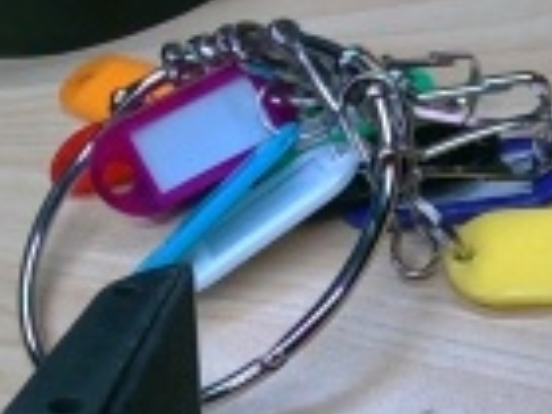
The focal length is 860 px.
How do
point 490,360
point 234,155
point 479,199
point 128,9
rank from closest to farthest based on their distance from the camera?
1. point 490,360
2. point 479,199
3. point 234,155
4. point 128,9

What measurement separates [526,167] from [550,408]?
0.172ft

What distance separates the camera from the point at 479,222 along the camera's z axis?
0.159 metres

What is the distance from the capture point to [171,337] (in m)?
0.089

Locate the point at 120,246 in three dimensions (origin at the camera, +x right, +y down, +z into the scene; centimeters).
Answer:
(-3.4, 0.9, 19.6)

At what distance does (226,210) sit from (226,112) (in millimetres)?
27

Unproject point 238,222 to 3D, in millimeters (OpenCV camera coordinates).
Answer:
(-7, 4, 174)

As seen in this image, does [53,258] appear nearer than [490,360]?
No

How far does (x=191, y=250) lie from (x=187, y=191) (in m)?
0.022

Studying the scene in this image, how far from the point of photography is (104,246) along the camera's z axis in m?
0.197

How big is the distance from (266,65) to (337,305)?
63 mm

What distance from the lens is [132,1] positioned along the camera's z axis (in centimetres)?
25.7

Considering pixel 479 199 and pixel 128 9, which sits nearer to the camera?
pixel 479 199

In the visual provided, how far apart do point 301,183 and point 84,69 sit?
0.102m

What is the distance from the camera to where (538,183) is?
16.4 cm

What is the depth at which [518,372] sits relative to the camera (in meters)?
0.140

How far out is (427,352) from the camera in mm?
149

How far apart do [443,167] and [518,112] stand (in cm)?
3.9

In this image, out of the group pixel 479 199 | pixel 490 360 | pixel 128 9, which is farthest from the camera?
pixel 128 9

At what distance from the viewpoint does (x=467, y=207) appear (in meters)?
0.164

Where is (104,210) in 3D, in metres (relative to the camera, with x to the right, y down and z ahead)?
(-0.040, 0.001, 0.207)

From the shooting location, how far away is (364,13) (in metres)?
0.234

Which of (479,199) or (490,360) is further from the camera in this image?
(479,199)
